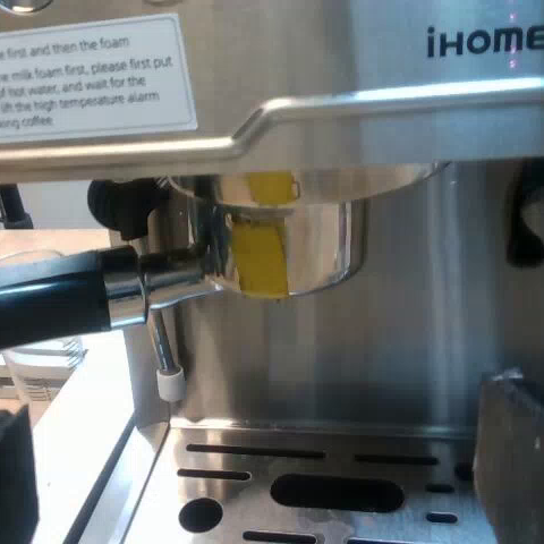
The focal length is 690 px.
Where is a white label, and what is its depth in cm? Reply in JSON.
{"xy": [51, 74], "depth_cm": 16.0}
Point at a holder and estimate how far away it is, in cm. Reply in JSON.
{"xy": [289, 244], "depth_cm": 21.9}
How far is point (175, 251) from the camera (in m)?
0.25
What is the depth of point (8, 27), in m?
0.16
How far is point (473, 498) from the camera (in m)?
0.29
